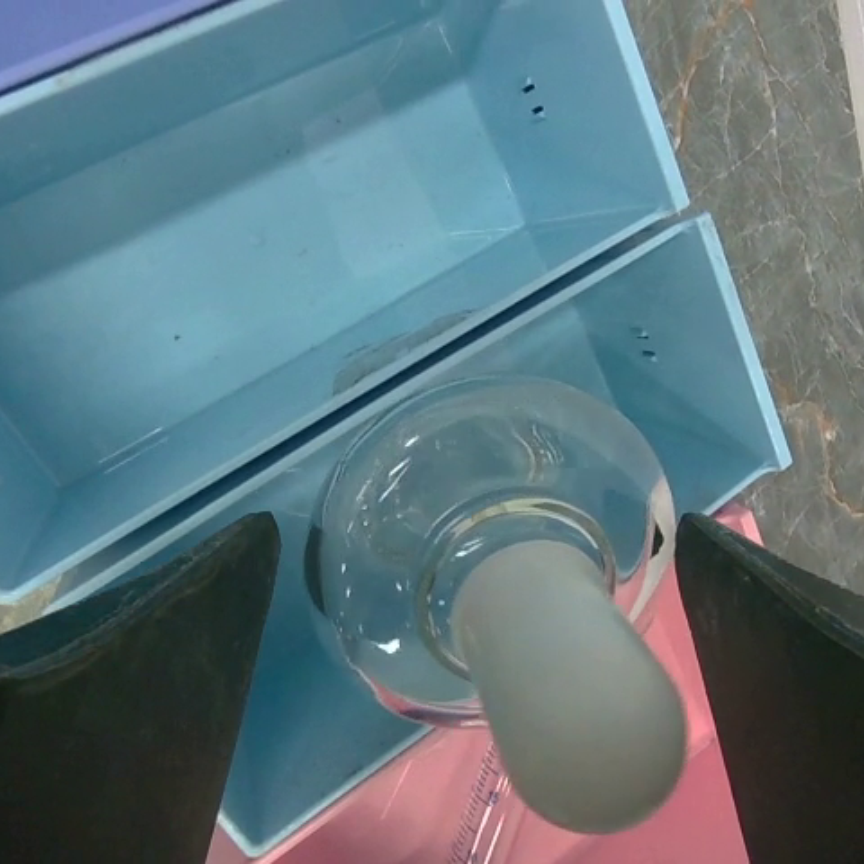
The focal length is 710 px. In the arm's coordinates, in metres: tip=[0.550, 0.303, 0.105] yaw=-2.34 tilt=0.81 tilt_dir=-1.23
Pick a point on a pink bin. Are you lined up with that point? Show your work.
Pink bin: at (416, 814)
Spot straight below the gripper: (368, 464)
Gap right in the picture: about 0.014 m
Gap up in the picture: about -0.128 m
Picture right, in the arm's axes = (cos(yaw), sin(yaw)) = (cos(-2.34), sin(-2.34)) = (-0.696, -0.718)
Picture up, in the arm's axes = (-sin(yaw), cos(yaw)) = (0.718, -0.696)
Move = gap right * picture right + gap up * picture up = 0.014 * (-0.696, -0.718) + (-0.128) * (0.718, -0.696) = (-0.102, 0.079) m
Goal = tip + move = (0.550, 0.303) + (-0.102, 0.079) = (0.448, 0.382) m
Distance to move = sqrt((-0.102)^2 + 0.079^2) = 0.129 m
Lined up (within 0.02 m)? 0.129 >= 0.02, so no
